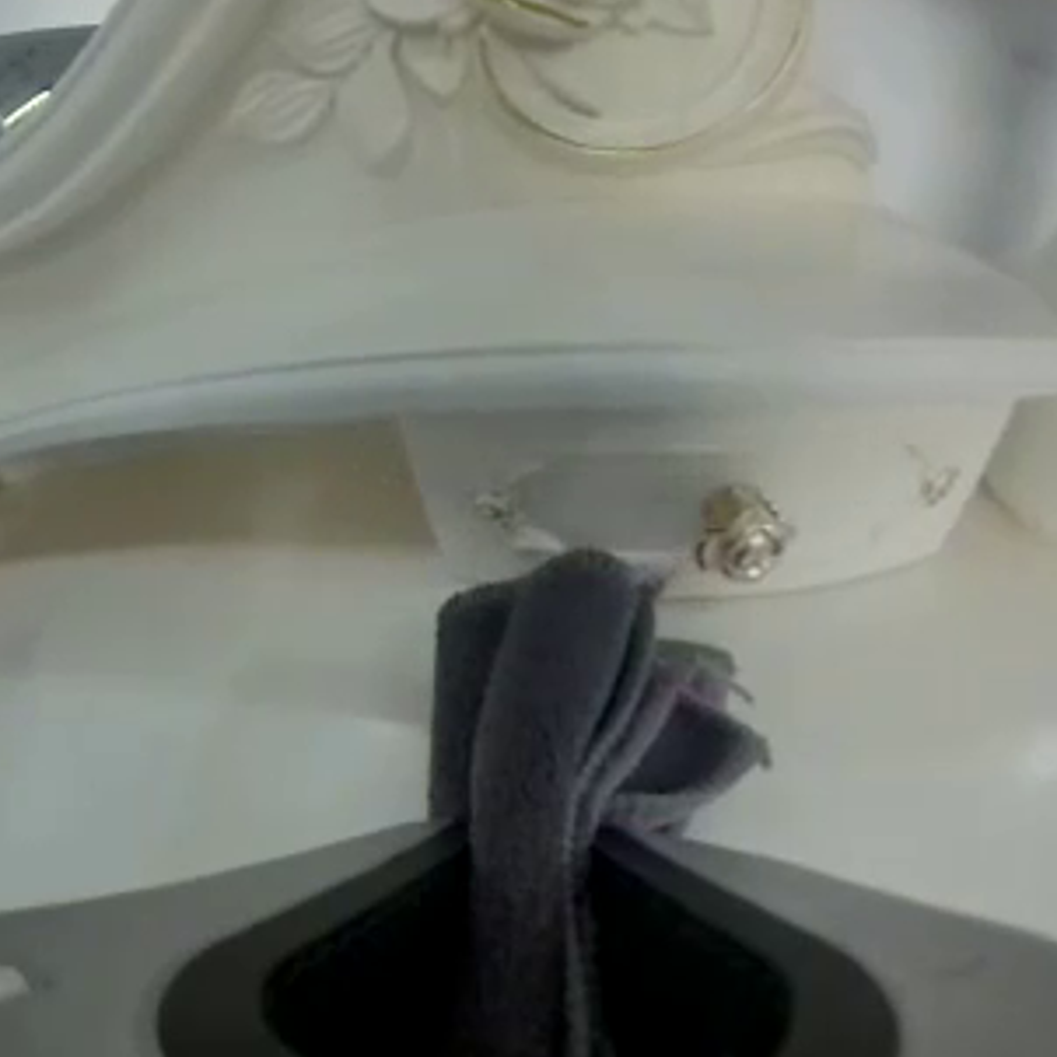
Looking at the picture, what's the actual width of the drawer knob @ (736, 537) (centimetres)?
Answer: 2.1
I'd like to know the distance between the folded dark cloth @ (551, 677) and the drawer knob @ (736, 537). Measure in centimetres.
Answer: 5.7
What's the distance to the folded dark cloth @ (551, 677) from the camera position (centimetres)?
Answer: 10.6
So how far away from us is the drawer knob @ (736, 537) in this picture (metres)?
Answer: 0.123
